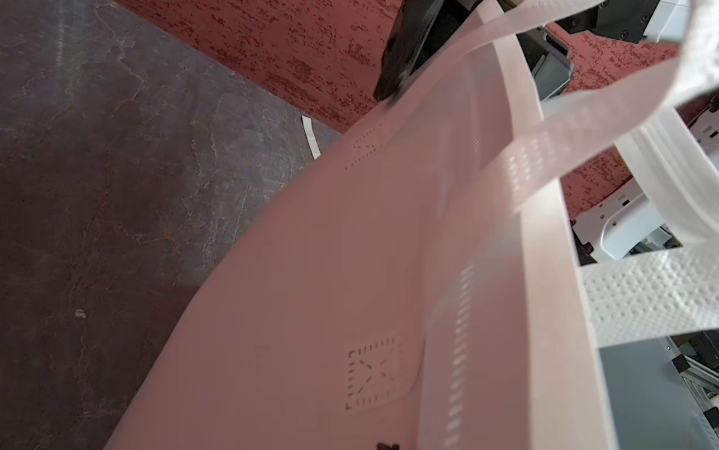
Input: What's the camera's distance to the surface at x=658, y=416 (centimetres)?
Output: About 54.3cm from the camera.
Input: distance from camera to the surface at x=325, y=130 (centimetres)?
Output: Looks like 65.6cm.
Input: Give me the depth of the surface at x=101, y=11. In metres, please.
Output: Close to 0.568m.
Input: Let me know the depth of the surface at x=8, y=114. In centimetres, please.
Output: 38.1cm.
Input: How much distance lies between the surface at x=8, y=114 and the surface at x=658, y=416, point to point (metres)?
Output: They're about 0.899m apart.
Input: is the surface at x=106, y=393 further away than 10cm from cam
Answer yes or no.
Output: Yes.
